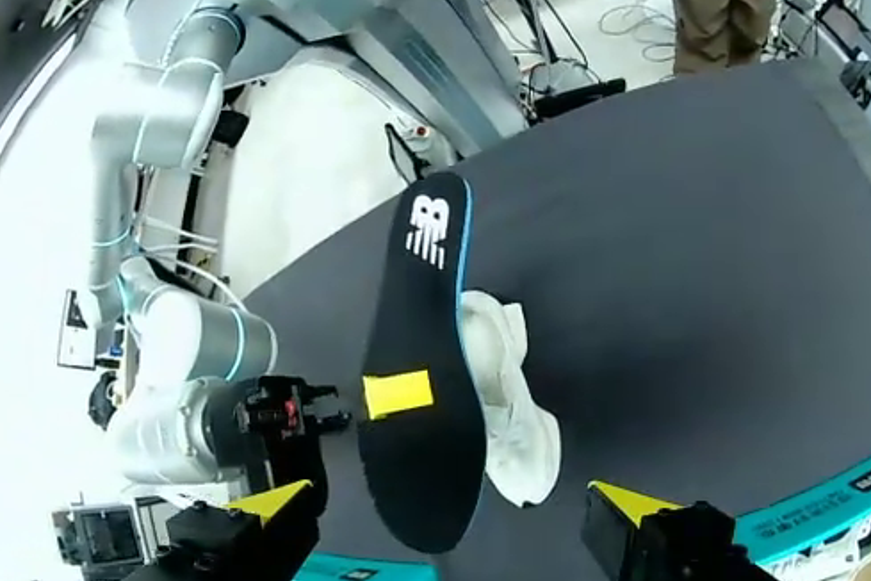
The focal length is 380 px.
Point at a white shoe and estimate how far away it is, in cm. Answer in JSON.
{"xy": [524, 448], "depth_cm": 43.7}
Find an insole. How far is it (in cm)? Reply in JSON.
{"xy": [423, 439], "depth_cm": 22.6}
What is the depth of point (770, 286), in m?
0.360
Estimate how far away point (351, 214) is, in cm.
181.1
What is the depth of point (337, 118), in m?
2.024
